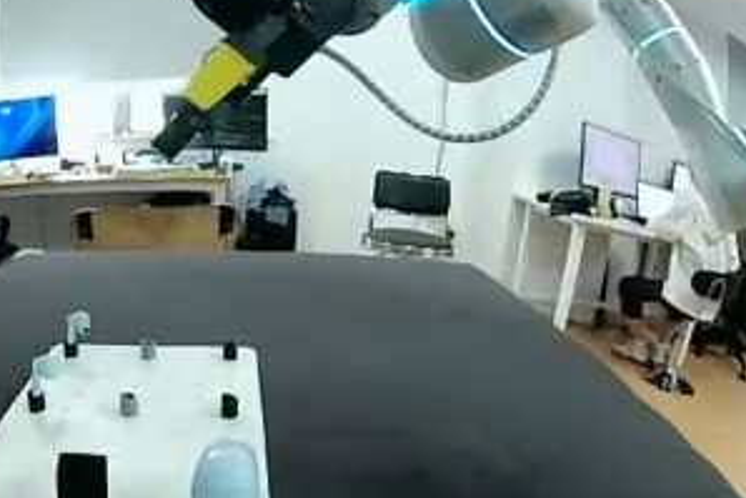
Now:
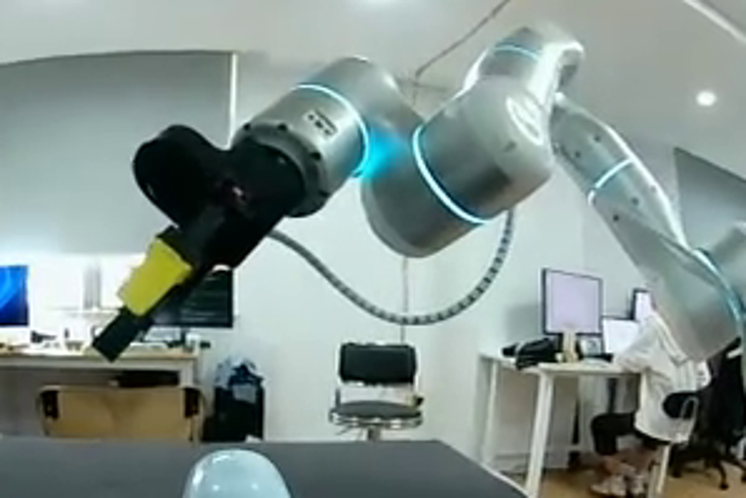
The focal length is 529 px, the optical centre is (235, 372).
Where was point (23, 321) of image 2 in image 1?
[53, 150]
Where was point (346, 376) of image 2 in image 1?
[380, 203]
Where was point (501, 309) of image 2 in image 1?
[539, 154]
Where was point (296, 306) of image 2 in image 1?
[330, 133]
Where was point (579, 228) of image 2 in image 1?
[622, 88]
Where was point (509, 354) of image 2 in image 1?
[543, 199]
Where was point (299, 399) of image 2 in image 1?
[332, 222]
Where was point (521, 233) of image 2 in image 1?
[564, 74]
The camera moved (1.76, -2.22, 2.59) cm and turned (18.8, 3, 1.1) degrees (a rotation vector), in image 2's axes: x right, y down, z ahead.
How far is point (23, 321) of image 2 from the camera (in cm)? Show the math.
Same point in image 1: (53, 150)
Lens distortion: too large to triangulate
Estimated depth ≈ 271.9 cm
